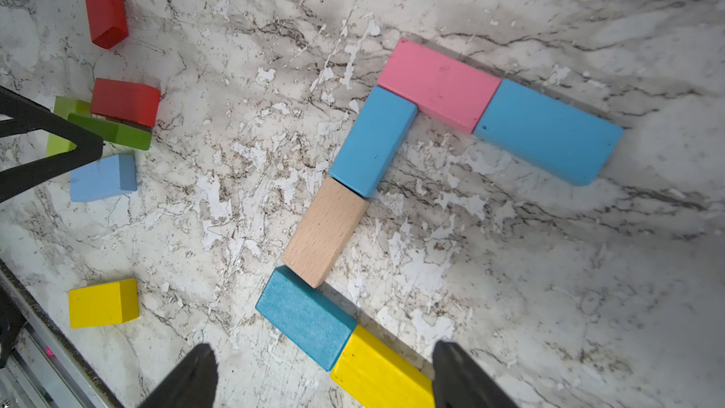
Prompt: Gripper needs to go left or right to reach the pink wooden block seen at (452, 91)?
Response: Right.

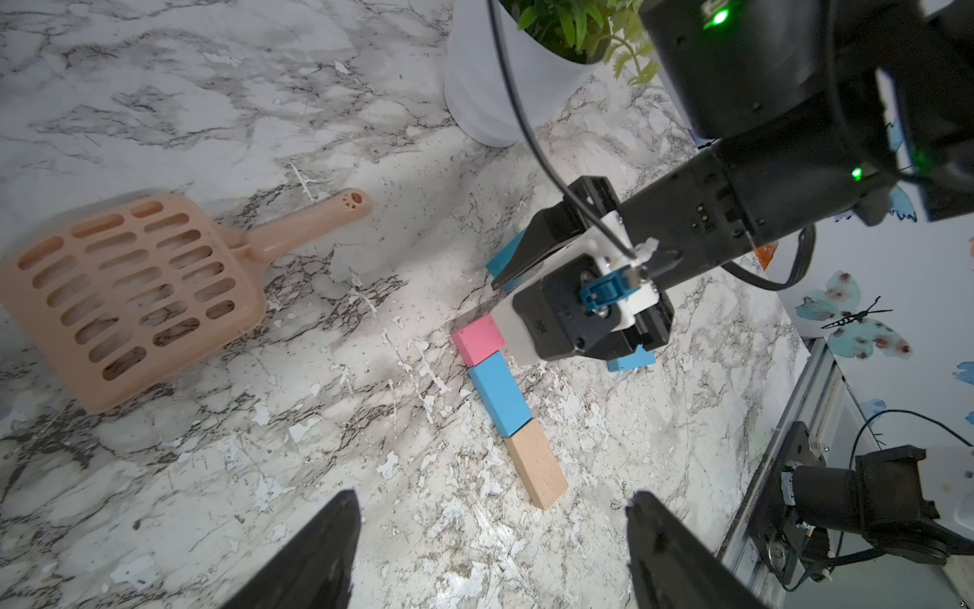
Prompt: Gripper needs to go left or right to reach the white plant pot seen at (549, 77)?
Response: Right.

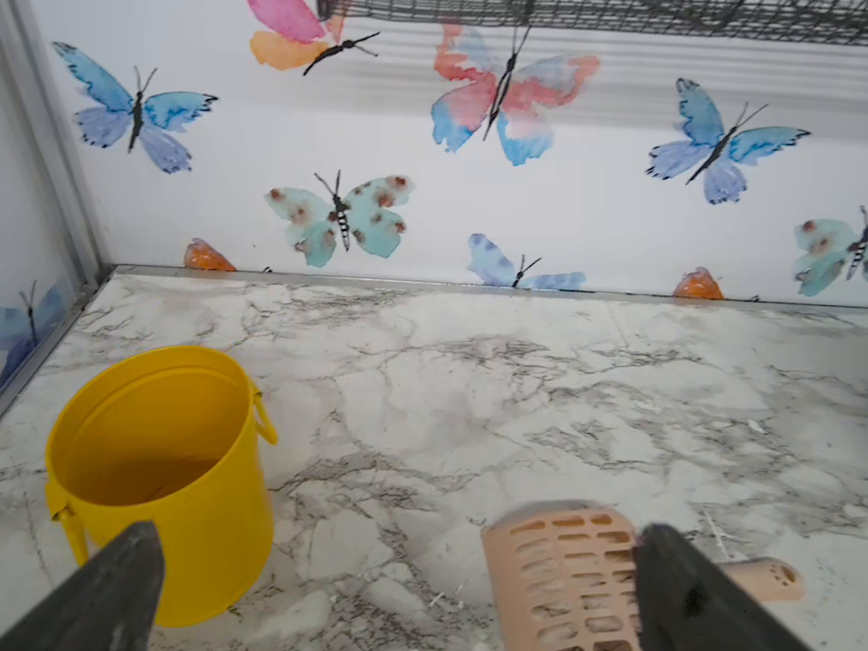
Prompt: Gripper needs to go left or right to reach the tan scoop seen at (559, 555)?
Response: Right.

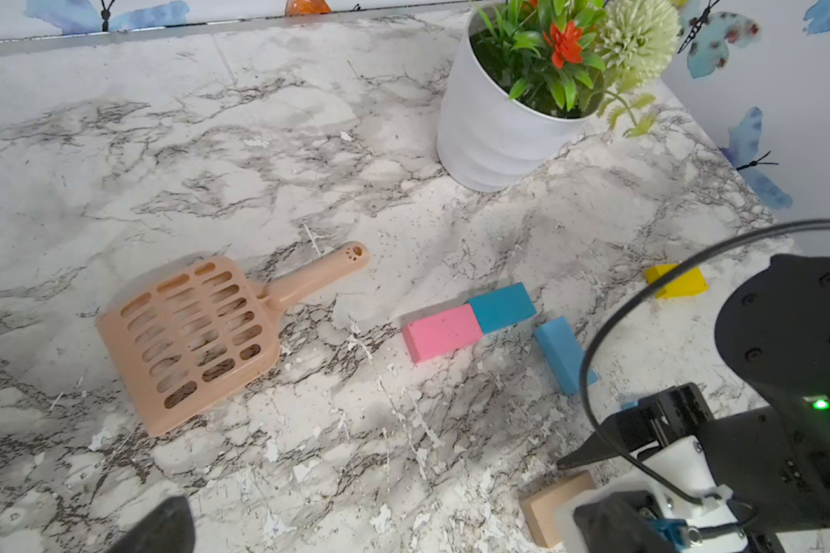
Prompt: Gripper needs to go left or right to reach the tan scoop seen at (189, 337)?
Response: Left.

